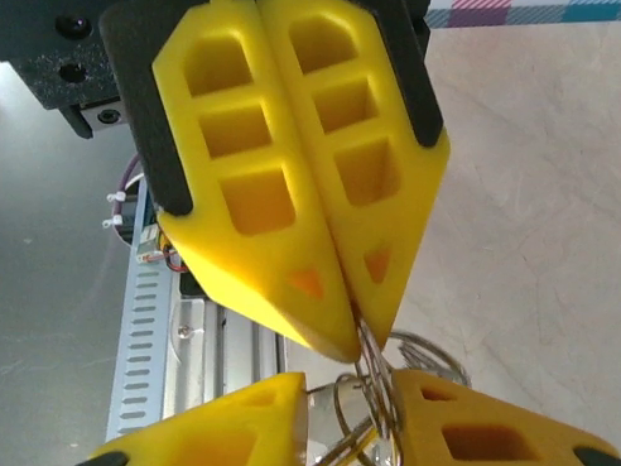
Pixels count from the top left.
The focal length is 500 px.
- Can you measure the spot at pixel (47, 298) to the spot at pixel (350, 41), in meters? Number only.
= 0.438
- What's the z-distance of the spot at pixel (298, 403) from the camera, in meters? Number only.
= 0.081
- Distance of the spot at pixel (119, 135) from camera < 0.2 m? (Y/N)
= N.
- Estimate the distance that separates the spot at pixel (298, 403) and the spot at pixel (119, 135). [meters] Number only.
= 0.518
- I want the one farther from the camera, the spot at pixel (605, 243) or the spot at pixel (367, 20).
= spot at pixel (605, 243)
